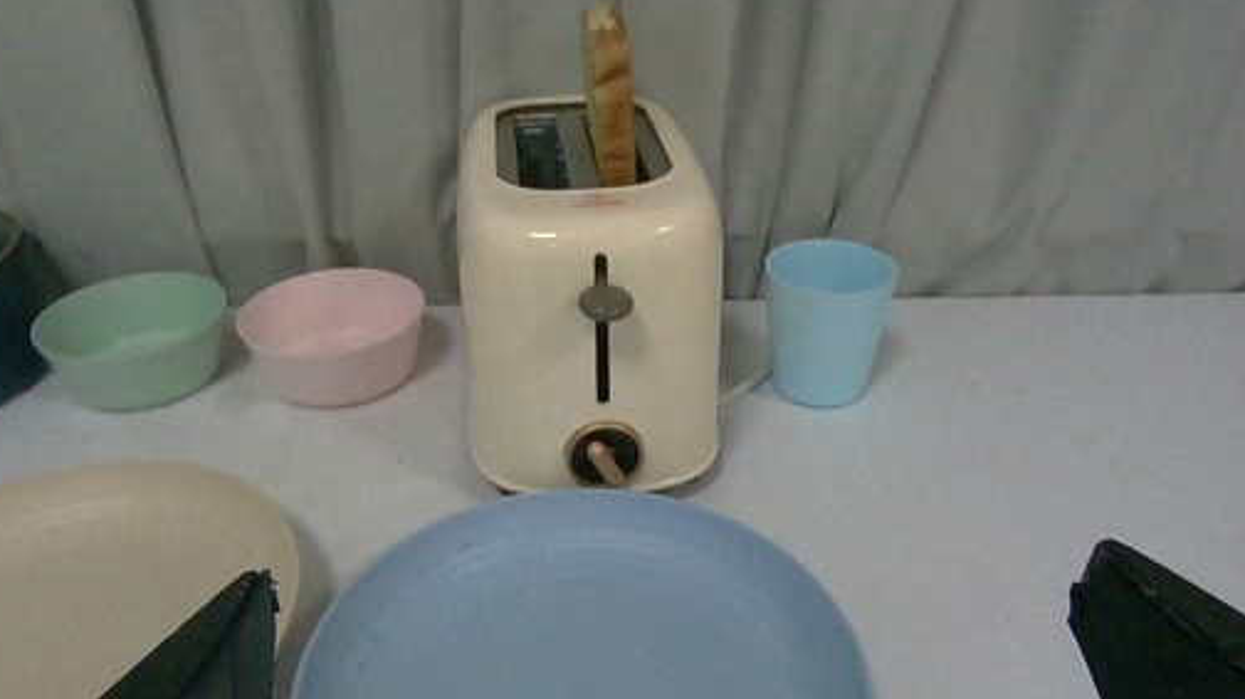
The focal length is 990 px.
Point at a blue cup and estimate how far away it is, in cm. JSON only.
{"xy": [838, 270], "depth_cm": 61.6}
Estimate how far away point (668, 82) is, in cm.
60.5
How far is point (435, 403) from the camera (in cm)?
61.4
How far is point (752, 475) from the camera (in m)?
0.547
